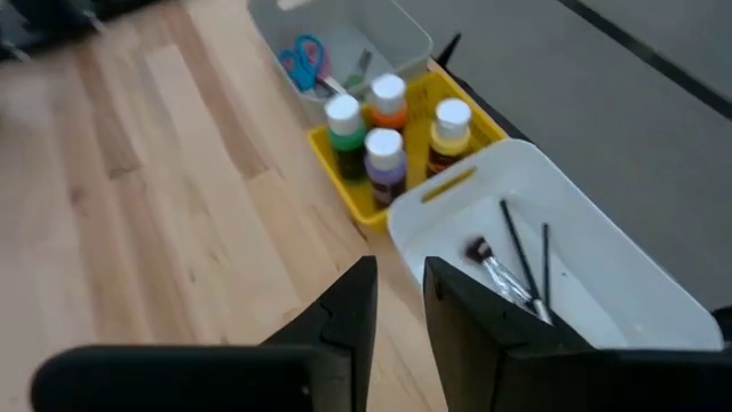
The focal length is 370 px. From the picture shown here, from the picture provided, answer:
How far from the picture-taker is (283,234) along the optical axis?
37.0cm

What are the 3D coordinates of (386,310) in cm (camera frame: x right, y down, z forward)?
(1.8, 9.2, 32.9)

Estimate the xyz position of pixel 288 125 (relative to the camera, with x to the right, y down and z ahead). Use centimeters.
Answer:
(-9.0, -9.6, 43.4)

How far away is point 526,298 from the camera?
31.1 cm

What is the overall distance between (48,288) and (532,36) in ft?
6.237

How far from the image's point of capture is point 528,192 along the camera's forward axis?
0.335 meters

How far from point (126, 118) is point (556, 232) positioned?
50.1 cm

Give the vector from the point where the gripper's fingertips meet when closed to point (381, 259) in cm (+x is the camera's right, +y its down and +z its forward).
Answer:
(0.4, 3.1, 24.2)

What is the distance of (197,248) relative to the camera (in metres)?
0.369

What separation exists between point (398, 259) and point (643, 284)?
0.189 m

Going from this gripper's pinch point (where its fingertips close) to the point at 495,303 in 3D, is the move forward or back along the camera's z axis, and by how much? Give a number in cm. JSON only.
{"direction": "back", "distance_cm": 3.5}

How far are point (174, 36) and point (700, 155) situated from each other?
170.3cm

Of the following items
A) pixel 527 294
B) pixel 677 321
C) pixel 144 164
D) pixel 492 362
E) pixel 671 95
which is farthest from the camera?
pixel 671 95

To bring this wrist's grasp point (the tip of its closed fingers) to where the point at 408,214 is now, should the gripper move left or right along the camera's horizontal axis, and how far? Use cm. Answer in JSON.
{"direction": "right", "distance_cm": 2.5}

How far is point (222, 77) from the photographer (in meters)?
0.478

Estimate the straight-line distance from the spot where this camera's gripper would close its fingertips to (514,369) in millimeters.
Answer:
56

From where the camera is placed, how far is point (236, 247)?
1.205ft

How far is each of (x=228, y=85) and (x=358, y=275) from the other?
1.486 ft

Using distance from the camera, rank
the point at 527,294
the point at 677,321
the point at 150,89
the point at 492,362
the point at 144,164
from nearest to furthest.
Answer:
the point at 492,362 → the point at 677,321 → the point at 527,294 → the point at 144,164 → the point at 150,89

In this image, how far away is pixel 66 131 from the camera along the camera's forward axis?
0.454 m

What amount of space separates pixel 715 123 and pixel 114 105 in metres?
1.909

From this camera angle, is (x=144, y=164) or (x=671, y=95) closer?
(x=144, y=164)

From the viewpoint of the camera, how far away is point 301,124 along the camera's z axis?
0.433 meters

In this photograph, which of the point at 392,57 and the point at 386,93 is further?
the point at 392,57

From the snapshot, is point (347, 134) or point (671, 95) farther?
point (671, 95)

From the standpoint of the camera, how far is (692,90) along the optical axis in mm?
1480

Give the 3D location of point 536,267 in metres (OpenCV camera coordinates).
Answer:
(0.154, 0.054, 0.334)
